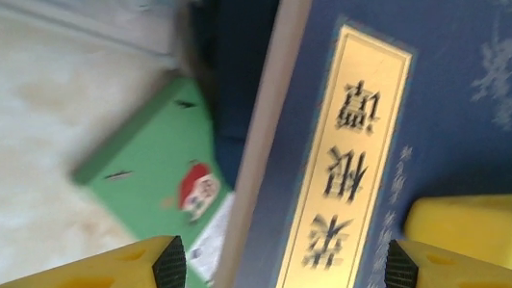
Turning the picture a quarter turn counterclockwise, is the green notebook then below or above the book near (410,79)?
Below

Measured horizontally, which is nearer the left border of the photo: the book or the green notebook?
The green notebook

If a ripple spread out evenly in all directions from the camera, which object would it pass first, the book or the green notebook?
The book

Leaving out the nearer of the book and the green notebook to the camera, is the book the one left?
No

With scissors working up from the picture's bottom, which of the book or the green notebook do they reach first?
The green notebook

